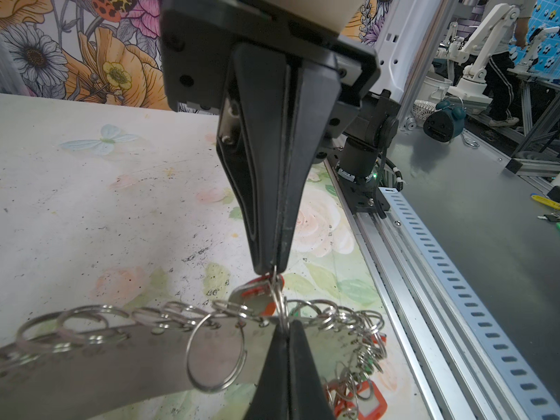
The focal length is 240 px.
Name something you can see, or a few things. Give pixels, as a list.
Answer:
- keyring (97,339)

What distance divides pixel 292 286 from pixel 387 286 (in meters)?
0.124

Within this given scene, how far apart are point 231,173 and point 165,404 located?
0.578ft

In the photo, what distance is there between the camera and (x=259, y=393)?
64 mm

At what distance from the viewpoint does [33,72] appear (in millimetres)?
583

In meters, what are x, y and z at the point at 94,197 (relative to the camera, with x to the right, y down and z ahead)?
(-0.255, -0.016, 0.337)

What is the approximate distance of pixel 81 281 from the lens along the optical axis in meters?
0.248

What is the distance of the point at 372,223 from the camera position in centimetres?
37.0

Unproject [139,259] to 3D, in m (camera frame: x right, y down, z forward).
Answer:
(-0.157, 0.051, 0.273)

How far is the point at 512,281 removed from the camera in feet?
1.023

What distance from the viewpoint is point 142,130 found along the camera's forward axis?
0.491 m

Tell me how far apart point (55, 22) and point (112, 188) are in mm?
471

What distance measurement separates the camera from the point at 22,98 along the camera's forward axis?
52.9 centimetres

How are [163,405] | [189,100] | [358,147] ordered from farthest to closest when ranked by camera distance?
[358,147], [163,405], [189,100]

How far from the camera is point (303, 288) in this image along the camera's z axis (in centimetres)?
27.0

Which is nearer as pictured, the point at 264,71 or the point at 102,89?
the point at 264,71

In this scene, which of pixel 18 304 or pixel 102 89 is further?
pixel 102 89

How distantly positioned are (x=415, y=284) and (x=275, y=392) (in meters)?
0.293
